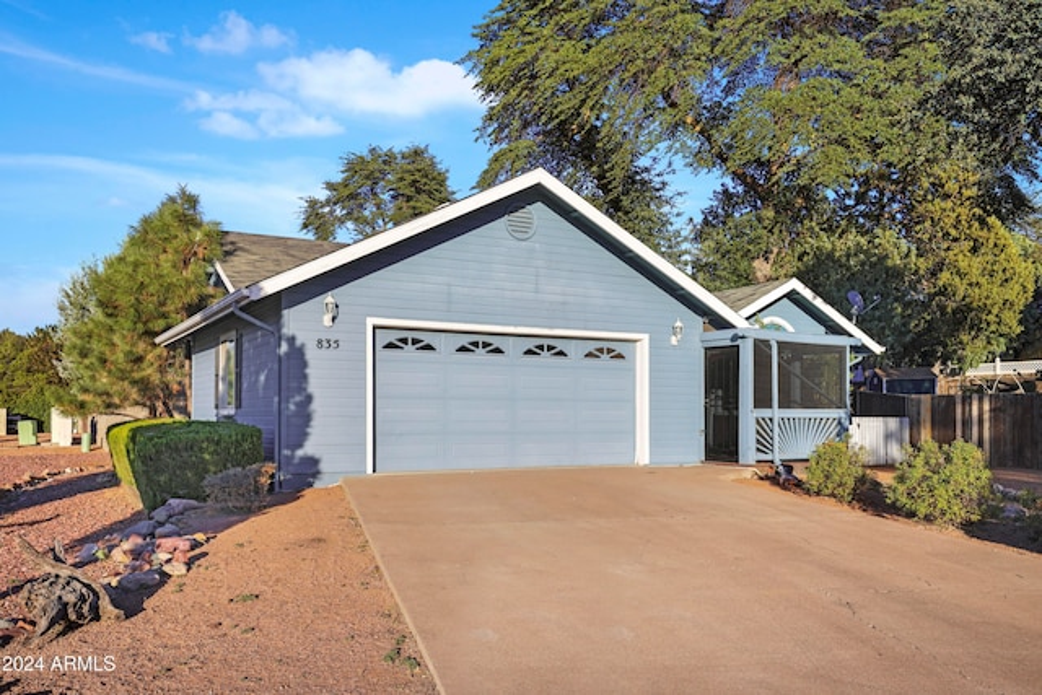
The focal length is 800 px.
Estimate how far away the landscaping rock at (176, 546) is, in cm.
712.9
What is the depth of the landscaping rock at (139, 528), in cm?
843.0
